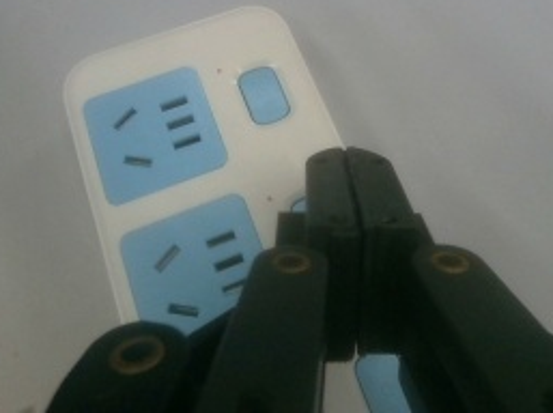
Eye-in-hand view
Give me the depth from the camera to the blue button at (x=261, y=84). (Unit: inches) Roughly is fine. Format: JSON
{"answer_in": 5}
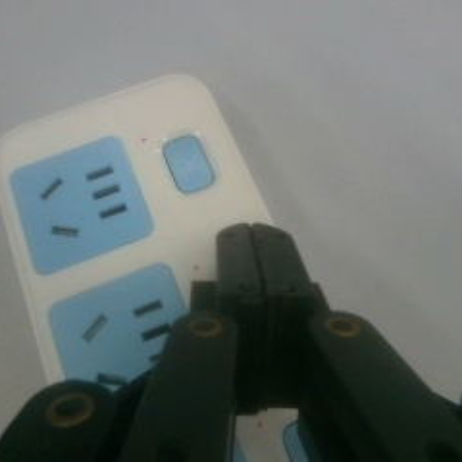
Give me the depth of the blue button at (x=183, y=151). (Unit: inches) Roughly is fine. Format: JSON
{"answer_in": 5}
